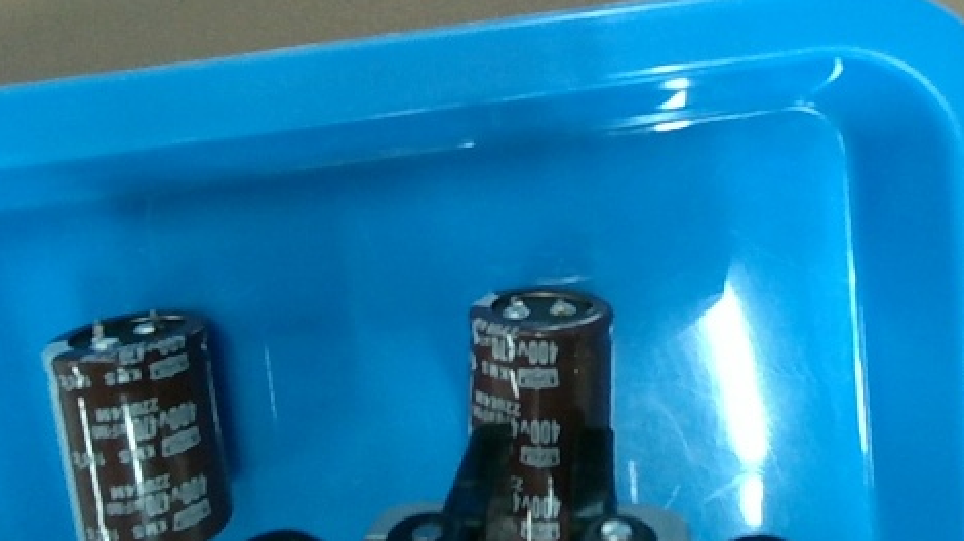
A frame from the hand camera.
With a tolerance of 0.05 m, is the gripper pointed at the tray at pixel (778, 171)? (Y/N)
N.
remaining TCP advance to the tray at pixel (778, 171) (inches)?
0.8 in.
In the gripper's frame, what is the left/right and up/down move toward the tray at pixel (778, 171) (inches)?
Right: 2.1 in; up: 2.7 in.
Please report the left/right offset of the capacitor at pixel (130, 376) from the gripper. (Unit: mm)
Left: 81 mm.
